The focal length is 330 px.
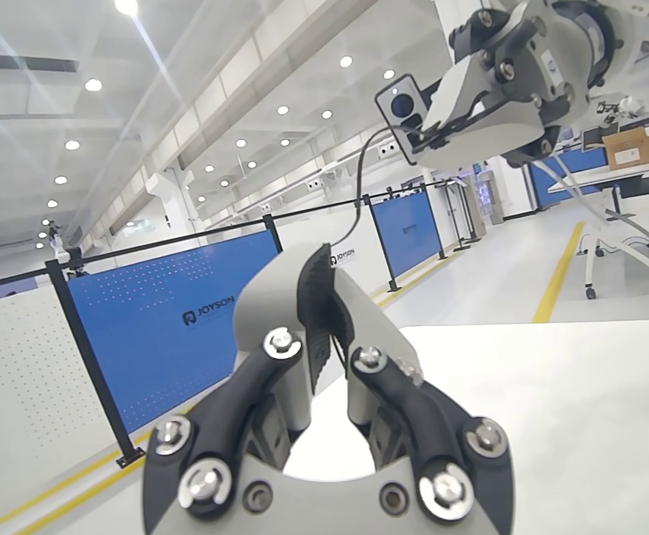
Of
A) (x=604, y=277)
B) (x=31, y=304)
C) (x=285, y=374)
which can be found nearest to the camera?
(x=285, y=374)

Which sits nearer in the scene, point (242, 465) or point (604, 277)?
point (242, 465)

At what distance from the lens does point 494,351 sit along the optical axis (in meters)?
0.59

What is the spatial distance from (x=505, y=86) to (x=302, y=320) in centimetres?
14.5

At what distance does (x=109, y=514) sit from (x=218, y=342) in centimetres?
106.7

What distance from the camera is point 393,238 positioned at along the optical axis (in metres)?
3.86

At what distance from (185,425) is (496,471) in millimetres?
66

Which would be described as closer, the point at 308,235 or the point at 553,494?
the point at 553,494

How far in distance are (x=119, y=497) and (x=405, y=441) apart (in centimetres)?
198.2

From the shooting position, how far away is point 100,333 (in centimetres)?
172.3

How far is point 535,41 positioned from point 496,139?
0.223 feet

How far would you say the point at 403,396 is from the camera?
79 millimetres

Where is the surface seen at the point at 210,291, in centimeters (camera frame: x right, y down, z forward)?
(-77.6, 16.3, 222.6)

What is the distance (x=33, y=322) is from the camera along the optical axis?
5.037ft

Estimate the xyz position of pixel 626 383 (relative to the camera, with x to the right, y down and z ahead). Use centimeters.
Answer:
(38.0, 14.6, 38.9)

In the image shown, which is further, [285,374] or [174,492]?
[285,374]

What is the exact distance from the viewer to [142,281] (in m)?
1.92

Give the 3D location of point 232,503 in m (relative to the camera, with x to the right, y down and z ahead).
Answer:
(-0.016, 0.042, 0.056)

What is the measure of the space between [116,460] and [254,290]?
2.21 meters

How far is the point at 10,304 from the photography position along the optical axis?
4.871 ft

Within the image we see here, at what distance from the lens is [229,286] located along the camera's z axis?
7.656 feet

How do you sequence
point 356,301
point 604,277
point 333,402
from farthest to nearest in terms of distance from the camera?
point 604,277 > point 333,402 > point 356,301

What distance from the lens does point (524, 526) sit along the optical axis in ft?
0.89
